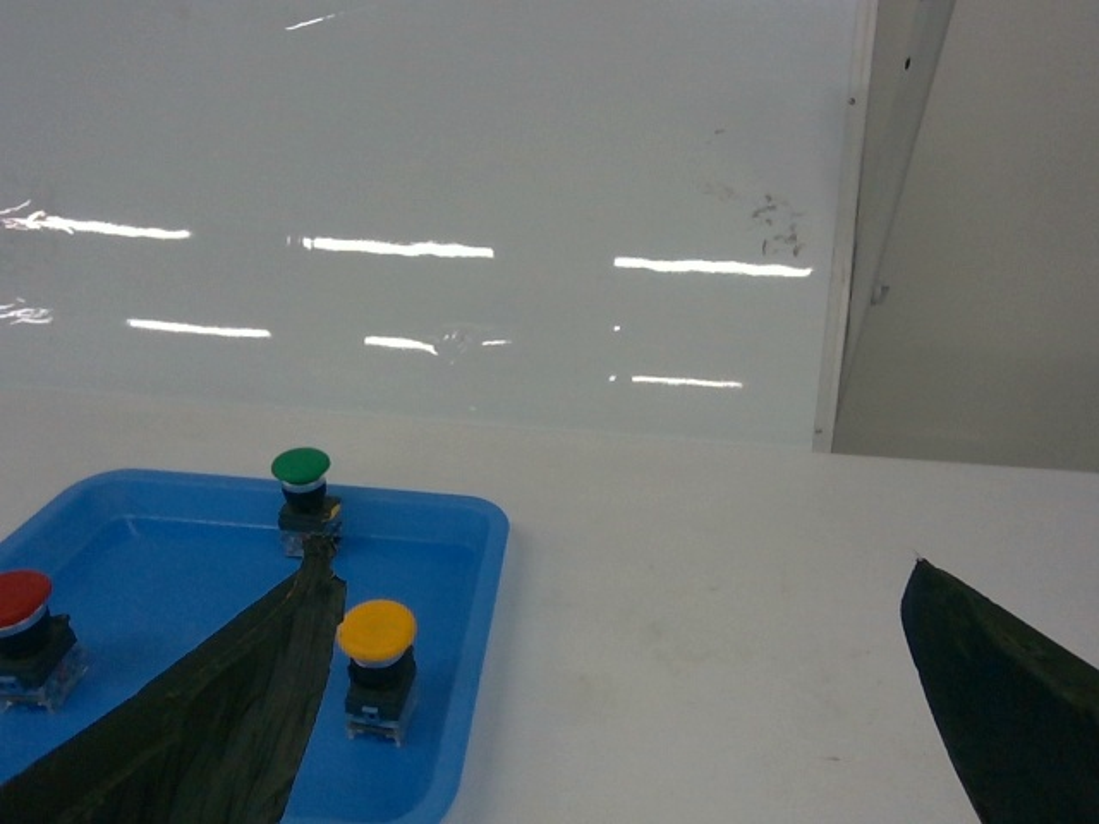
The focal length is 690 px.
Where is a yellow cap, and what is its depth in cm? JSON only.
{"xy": [375, 634], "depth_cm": 33.7}
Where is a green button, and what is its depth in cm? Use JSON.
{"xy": [303, 464], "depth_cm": 46.1}
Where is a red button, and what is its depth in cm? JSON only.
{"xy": [28, 582], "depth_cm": 35.7}
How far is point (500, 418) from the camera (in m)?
0.683
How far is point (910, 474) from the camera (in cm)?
63.7
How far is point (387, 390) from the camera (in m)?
0.686
